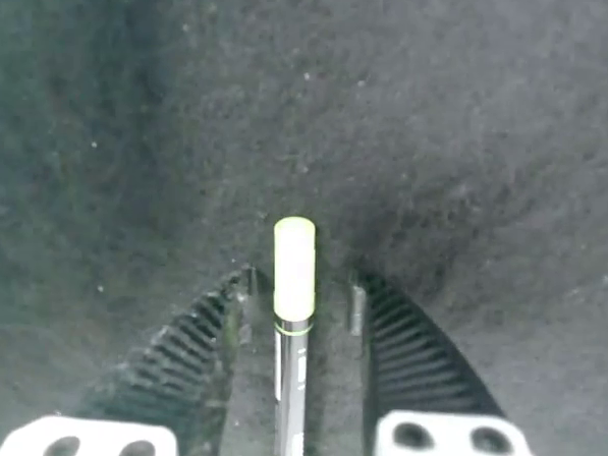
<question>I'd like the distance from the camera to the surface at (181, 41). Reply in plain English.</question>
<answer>It's roughly 9.3 cm from the lens.</answer>
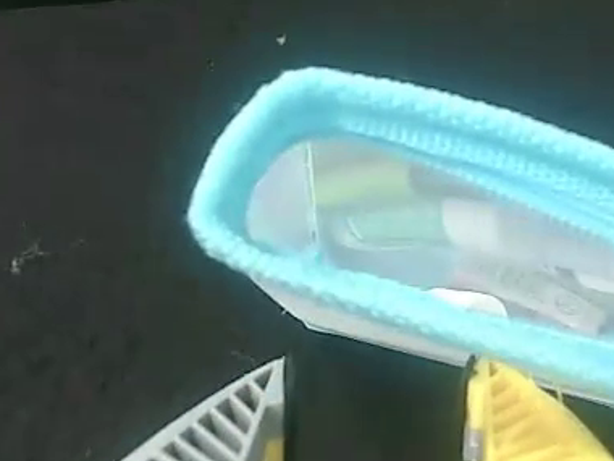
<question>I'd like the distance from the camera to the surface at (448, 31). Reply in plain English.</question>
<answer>It's roughly 44.2 cm from the lens.</answer>
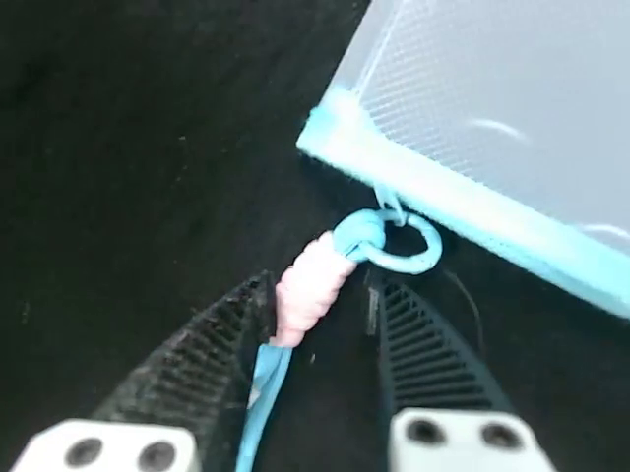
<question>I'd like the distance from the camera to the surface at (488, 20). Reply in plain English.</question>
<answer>It's roughly 12.8 cm from the lens.</answer>
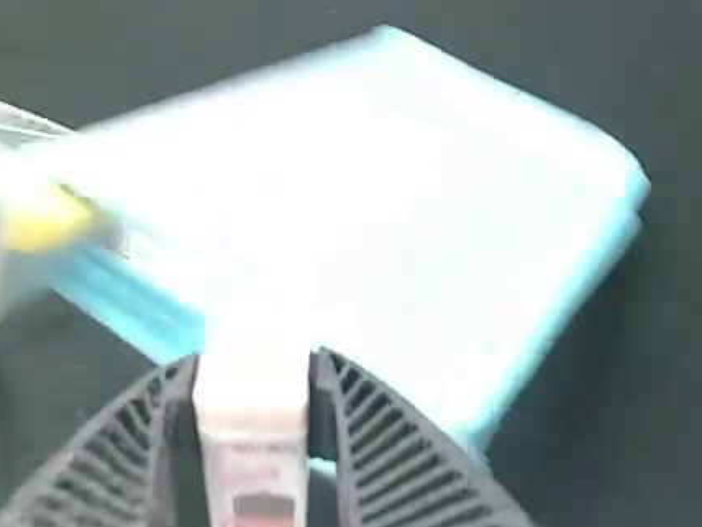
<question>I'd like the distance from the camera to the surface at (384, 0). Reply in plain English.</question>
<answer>It's roughly 40.1 cm from the lens.</answer>
